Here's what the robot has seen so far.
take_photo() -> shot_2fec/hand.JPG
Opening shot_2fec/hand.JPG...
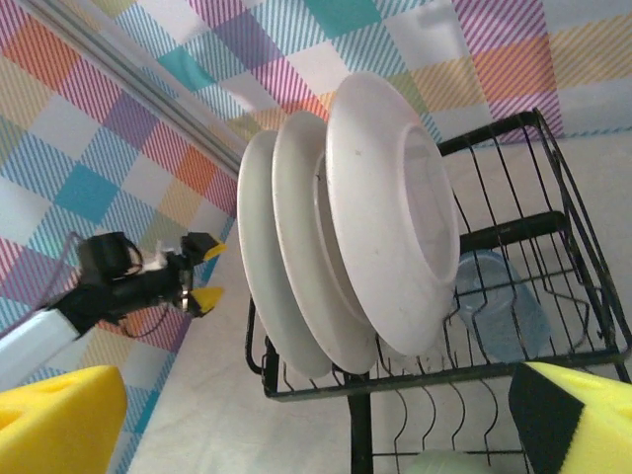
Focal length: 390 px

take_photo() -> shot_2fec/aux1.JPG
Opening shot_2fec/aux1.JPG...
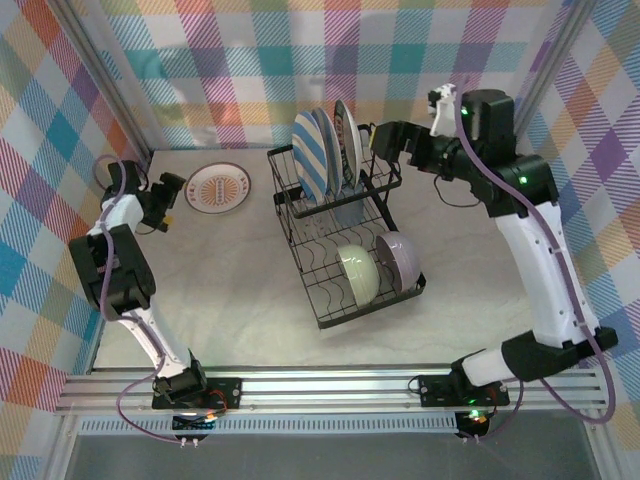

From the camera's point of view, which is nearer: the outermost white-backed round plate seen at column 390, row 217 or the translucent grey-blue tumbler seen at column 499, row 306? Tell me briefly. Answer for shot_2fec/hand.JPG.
The outermost white-backed round plate.
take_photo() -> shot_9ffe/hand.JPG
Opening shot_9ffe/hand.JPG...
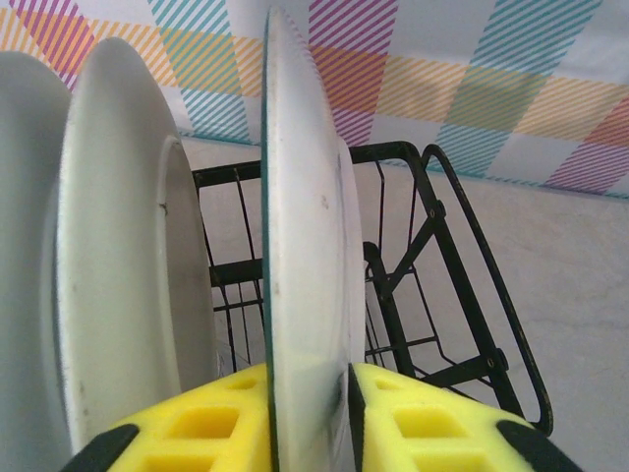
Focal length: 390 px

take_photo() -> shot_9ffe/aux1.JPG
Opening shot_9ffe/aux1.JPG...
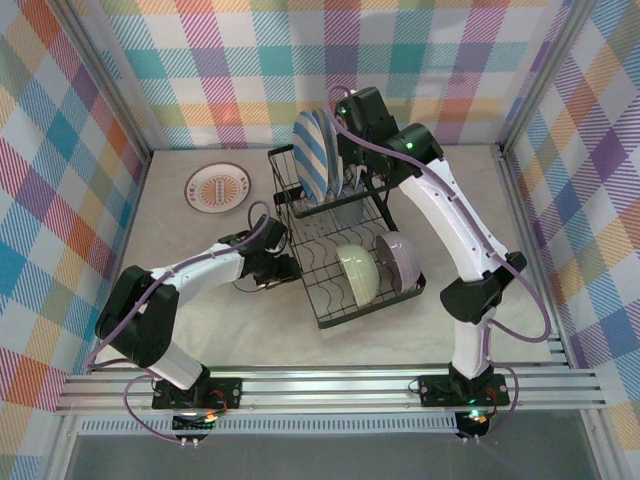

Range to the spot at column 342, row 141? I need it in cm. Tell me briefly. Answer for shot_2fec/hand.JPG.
Approximately 20.3 cm.
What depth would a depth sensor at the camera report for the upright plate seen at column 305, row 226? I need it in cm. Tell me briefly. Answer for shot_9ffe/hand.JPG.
7.5 cm from the camera.
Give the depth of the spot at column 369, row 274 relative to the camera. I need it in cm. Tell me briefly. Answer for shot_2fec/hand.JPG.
It's 20.4 cm away.
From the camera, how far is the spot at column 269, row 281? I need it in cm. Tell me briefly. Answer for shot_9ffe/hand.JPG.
It's 6.7 cm away.
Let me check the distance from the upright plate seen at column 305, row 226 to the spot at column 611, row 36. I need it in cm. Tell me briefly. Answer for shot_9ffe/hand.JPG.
My estimate is 45.0 cm.
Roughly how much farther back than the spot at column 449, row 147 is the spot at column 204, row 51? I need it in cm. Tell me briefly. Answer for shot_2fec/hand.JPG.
by 30.4 cm
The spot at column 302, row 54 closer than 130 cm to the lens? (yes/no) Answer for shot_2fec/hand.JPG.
Yes.
